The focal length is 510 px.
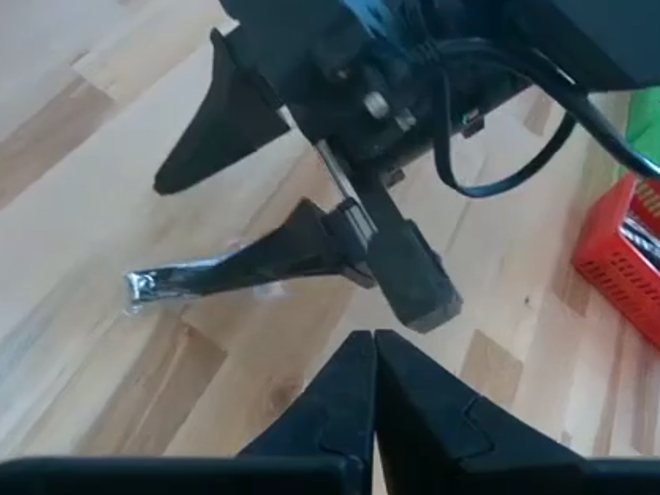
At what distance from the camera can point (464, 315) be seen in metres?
0.35

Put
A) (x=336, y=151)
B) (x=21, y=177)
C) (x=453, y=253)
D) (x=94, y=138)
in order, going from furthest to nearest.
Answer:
1. (x=453, y=253)
2. (x=94, y=138)
3. (x=21, y=177)
4. (x=336, y=151)

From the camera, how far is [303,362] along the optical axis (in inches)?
11.24

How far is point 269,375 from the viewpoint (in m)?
0.27

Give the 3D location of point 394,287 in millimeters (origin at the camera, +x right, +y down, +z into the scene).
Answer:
(22, 14, 174)

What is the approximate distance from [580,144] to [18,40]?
0.48 m

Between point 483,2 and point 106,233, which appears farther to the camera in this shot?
point 106,233

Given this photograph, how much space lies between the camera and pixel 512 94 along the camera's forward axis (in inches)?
7.91

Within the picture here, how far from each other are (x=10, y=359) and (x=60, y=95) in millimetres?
150

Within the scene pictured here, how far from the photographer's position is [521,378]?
35.0 cm

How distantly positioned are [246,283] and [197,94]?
0.531 feet

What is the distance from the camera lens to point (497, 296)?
373 mm

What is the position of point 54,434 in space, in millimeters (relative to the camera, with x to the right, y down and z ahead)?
(-120, 82, 220)

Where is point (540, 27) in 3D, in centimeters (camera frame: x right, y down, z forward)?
(6.2, -6.4, 15.1)

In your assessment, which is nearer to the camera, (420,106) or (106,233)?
(420,106)

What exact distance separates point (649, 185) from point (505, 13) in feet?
1.18

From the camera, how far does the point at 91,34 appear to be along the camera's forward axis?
1.031ft

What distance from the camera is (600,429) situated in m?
0.36

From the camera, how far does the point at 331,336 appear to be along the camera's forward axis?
0.985 ft

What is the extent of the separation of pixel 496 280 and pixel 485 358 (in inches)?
2.54

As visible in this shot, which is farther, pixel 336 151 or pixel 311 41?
pixel 336 151

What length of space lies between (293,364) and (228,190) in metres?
0.11

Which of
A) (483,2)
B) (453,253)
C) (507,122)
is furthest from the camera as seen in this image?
(507,122)
